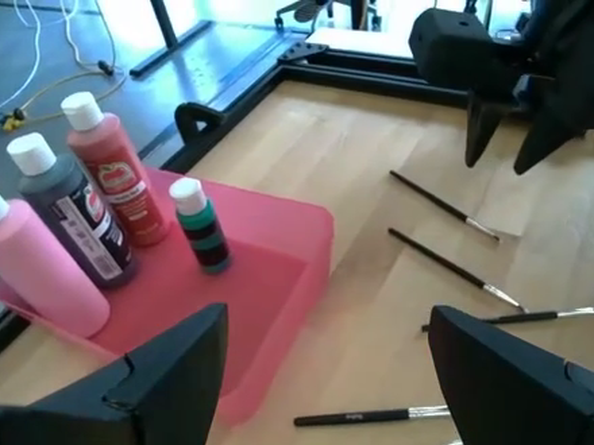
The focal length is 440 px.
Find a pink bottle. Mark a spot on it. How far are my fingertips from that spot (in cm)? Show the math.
Where the fingertips would meet: at (328, 323), depth ≈ 11.0 cm
Pink bottle: at (34, 259), depth ≈ 33.0 cm
Forward = object depth - fingertip depth = 33.0 - 11.0 = 22.0 cm
Right of the fingertips ≈ -20.3 cm
Down from the fingertips ≈ -0.9 cm
Straight-line distance = √(forward² + right² + down²) = √(22.0² + (-20.3)² + (-0.9)²) = 29.9 cm
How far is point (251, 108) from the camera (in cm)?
63.0
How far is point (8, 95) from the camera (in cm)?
277.3
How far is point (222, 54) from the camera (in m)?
2.757
